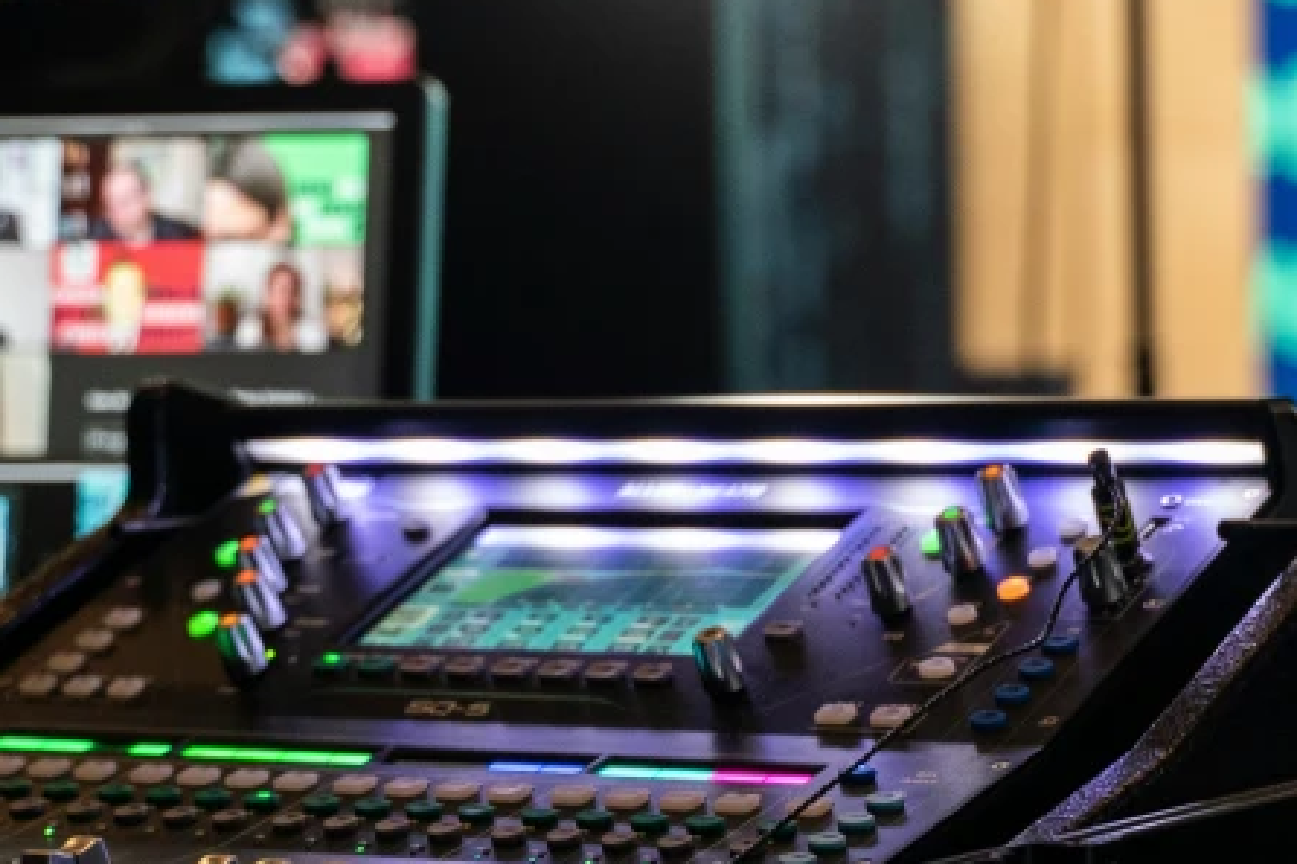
Prompt: Using depth, how far is the spot at <109, 301> from the spot at <548, 487>?
Response: Somewhere around 0.36 m.

Prompt: Find the distance between the touchscreen display on mixer and the camera.
Response: It's roughly 1.32 m from the lens.

Prompt: From the camera's point of view, is the spot at <152, 449> or the spot at <109, 301> farther away?
Response: The spot at <109, 301> is deeper.

Prompt: Is the spot at <1036, 696> in front of the spot at <548, 487>, as seen from the camera?
Response: yes

Prompt: Can you measure the touchscreen display on mixer near <600, 589> to the spot at <152, 449>?
Response: I'd say 0.20 m.

